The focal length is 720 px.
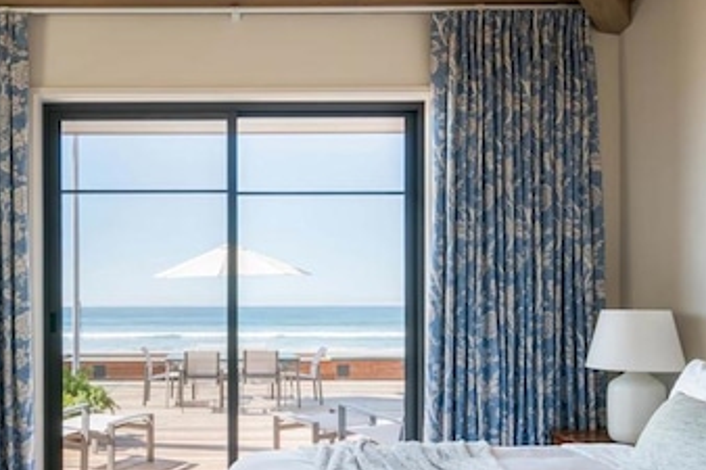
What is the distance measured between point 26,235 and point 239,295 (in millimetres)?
1147

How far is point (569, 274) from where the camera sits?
152 inches

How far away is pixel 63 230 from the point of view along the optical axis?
3794 mm

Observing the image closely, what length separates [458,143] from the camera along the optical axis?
12.5 feet

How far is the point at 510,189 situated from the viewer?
382cm

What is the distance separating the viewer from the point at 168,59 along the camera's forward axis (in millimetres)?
3748

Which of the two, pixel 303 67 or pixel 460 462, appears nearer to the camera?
pixel 460 462

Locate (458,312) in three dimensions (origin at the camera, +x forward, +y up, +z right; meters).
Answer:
(3.76, -0.40, 0.52)

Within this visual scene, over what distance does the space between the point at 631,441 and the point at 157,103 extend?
9.21 ft

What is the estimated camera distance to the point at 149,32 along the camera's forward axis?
374 centimetres

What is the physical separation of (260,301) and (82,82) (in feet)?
4.87

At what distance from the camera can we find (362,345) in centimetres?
428

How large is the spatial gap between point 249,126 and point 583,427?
7.62 feet

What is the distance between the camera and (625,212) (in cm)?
404

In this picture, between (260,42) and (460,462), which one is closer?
(460,462)

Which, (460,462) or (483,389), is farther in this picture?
(483,389)

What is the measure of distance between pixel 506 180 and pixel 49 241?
239 cm

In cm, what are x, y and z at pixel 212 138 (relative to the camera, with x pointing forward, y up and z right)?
(394, 52, -78)

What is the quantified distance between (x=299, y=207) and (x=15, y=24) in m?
1.76

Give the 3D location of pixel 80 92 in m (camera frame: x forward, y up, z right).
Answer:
(3.64, 0.73, -1.40)

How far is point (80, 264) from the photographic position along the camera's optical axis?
3.85 m
